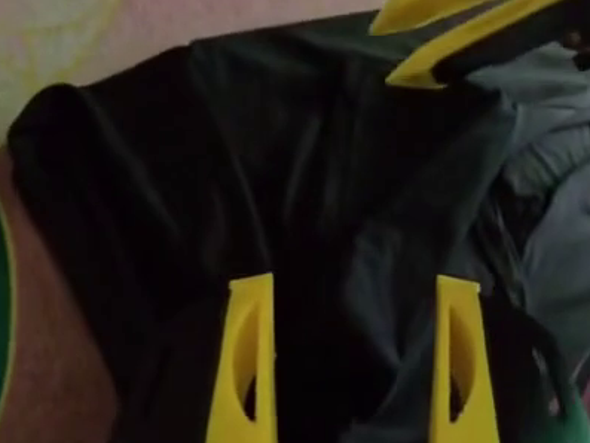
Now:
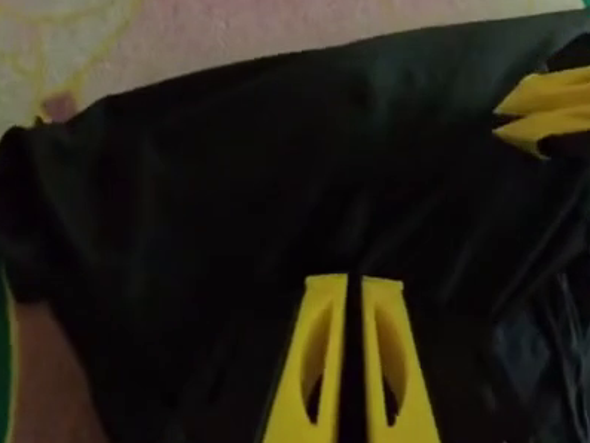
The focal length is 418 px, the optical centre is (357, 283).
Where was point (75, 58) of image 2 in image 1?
[62, 59]
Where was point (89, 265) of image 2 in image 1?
[87, 206]
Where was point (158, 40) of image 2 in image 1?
[131, 43]
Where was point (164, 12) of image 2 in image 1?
[134, 22]
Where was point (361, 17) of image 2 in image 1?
[295, 18]
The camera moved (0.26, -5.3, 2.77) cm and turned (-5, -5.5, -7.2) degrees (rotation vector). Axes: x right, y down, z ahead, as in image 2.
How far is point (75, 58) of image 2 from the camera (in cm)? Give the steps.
Same point in image 1: (62, 59)
Lens distortion: too large to triangulate
Depth by eye ≈ 15.1 cm
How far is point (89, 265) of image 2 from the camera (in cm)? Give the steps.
Same point in image 1: (87, 206)
Lens distortion: too large to triangulate
Depth by eye ≈ 13.3 cm
